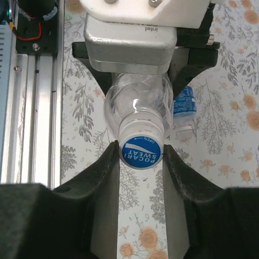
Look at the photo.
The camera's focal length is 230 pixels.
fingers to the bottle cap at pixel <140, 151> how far 1.4 cm
